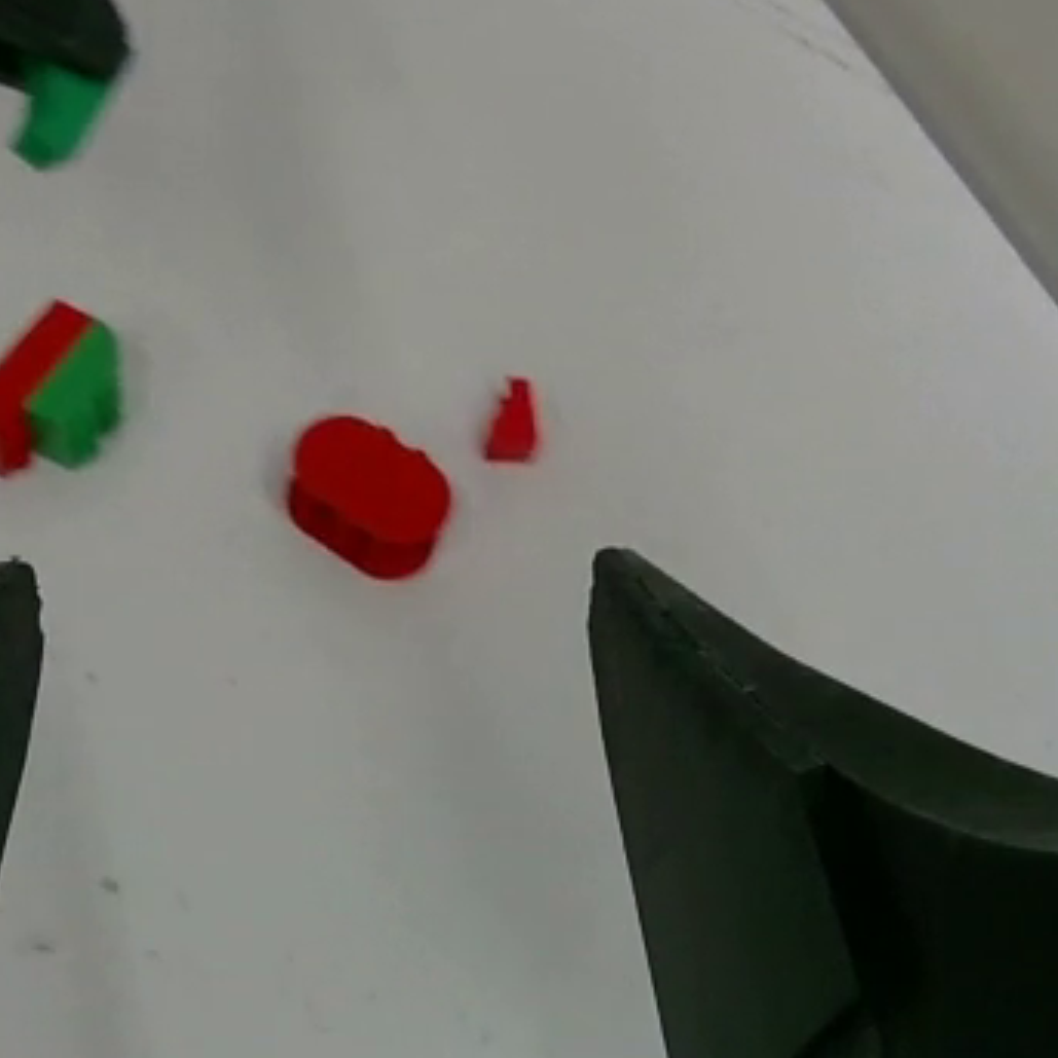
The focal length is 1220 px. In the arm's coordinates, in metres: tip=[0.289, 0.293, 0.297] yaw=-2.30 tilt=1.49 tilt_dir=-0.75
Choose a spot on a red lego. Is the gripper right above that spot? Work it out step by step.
Red lego: pixel (368, 495)
Going straight down, the gripper lands at: (197, 1004)
Error right in the image ≈ 0.049 m
Error up in the image ≈ 0.163 m
Image right, in the arm's axes = (cos(yaw), sin(yaw)) = (cos(-2.30), sin(-2.30)) = (-0.666, -0.746)
Image up, in the arm's axes = (-sin(yaw), cos(yaw)) = (0.746, -0.666)
Move = error right * image right + error up * image up = 0.049 * (-0.666, -0.746) + 0.163 * (0.746, -0.666) = (0.089, -0.145) m
Target = tip + move = (0.289, 0.293) + (0.089, -0.145) = (0.378, 0.148) m
Distance to move = sqrt(0.089^2 + (-0.145)^2) = 0.170 m
Lined up (within 0.02 m)? 0.170 >= 0.02, so no
